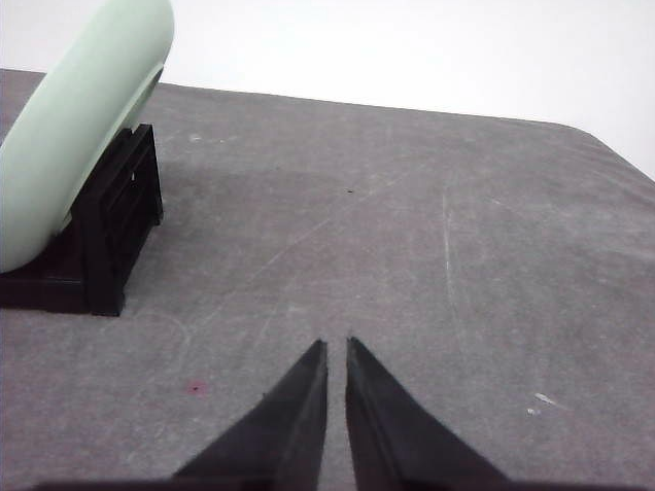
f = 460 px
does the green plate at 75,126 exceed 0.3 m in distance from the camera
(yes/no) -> no
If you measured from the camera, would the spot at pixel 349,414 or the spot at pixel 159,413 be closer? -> spot at pixel 349,414
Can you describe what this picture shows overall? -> A pale green, rounded object leans in a black holder at the left of a worn, greyish surface. Most of the surface is bare, and the background is plain white. Two dark gripper fingers reach in from the bottom edge.
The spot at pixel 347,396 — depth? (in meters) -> 0.108
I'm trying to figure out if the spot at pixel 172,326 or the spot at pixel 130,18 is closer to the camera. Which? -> spot at pixel 130,18
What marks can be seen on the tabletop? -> Scratches, scuffs and small spots
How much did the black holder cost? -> I can't tell that from the photo.
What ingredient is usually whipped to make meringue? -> Egg whites, with sugar
